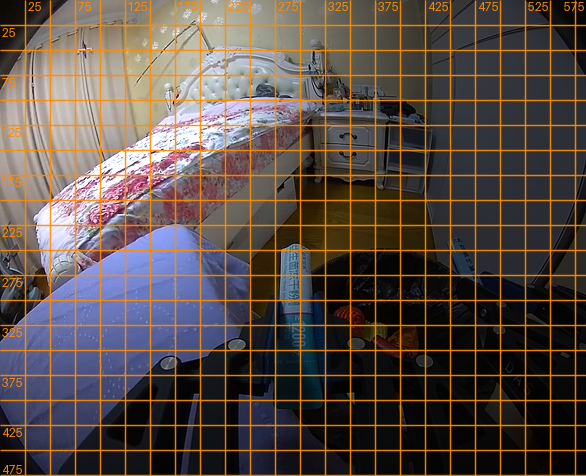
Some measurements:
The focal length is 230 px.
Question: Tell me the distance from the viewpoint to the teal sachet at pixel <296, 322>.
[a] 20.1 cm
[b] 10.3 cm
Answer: b

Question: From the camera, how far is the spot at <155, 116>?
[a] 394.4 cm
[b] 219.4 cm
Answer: b

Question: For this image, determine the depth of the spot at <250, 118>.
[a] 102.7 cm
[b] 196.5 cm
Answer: a

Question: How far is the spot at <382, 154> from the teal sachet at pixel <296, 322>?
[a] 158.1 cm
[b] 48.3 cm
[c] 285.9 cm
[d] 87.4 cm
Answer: a

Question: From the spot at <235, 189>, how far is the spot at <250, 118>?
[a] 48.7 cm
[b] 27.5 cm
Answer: a

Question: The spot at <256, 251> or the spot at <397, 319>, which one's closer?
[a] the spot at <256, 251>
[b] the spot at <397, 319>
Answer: b

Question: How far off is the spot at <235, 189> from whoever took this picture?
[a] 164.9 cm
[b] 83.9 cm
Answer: b

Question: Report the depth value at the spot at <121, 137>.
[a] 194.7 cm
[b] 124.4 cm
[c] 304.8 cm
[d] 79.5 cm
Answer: a

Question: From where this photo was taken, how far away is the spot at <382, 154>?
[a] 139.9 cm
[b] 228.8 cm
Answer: a

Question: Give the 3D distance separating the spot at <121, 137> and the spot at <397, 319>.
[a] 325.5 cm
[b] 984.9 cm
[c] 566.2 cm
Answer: a

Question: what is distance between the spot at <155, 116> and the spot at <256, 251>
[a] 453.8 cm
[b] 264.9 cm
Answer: b

